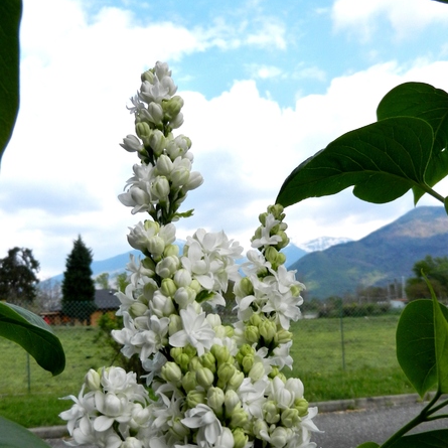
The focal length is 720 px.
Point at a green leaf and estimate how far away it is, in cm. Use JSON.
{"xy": [365, 163], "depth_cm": 34.1}
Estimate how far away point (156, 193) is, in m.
0.334
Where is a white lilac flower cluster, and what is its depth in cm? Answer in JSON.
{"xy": [202, 356], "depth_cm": 33.1}
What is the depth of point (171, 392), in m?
0.332
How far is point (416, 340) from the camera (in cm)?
34.4
